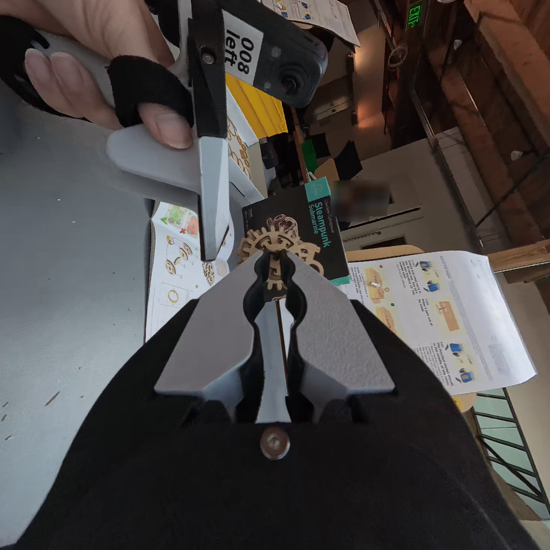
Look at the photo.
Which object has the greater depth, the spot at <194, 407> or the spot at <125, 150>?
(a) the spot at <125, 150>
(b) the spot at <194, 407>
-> (a)
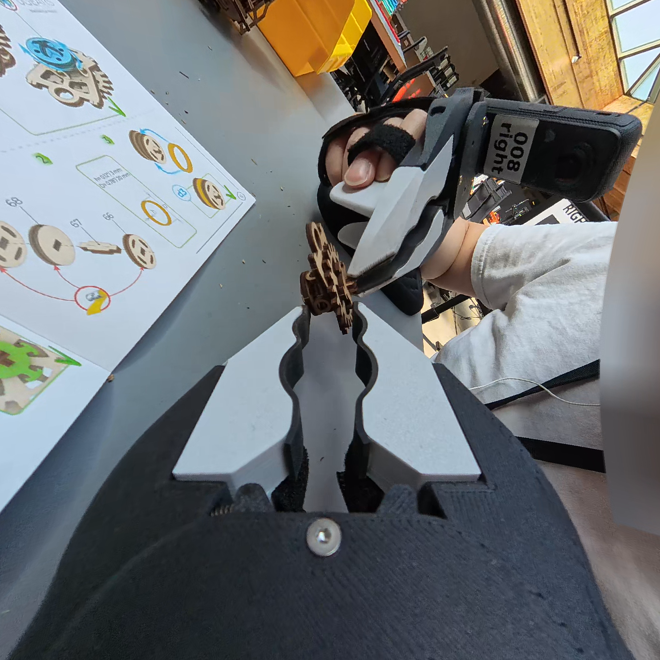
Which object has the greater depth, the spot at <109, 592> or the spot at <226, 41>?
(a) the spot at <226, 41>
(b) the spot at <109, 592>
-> (a)
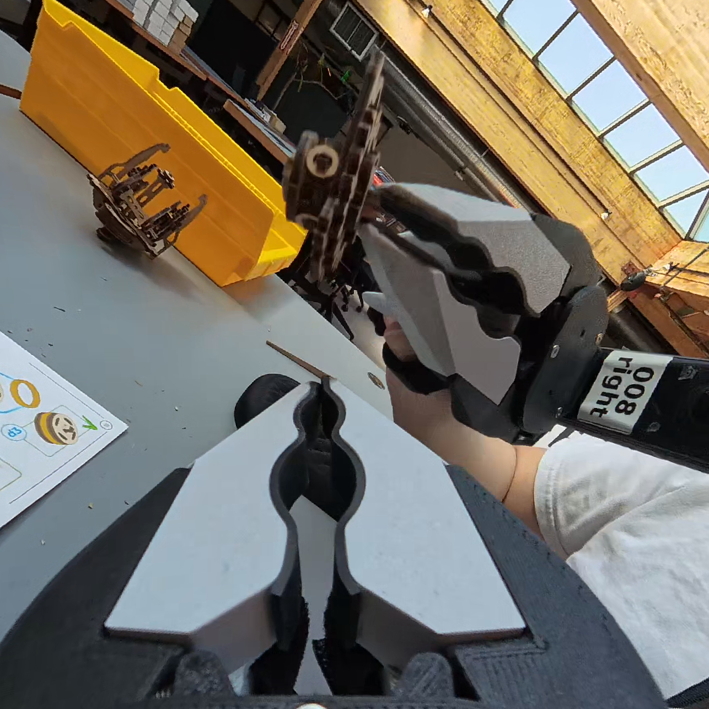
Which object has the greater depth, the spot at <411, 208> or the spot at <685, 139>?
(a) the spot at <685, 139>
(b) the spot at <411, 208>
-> (a)
